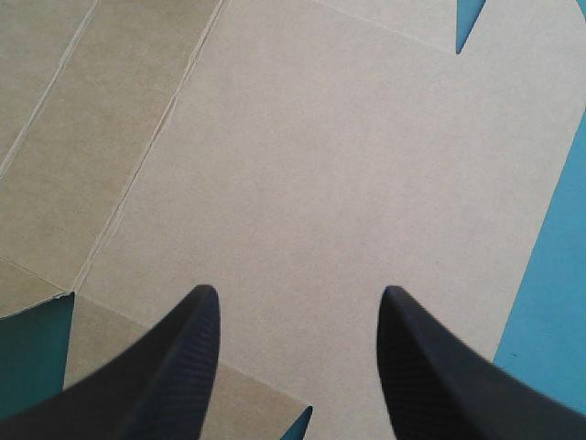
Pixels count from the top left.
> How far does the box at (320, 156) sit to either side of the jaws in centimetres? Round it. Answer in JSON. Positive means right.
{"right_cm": 2}
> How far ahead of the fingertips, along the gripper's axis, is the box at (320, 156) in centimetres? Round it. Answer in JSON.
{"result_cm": 23}
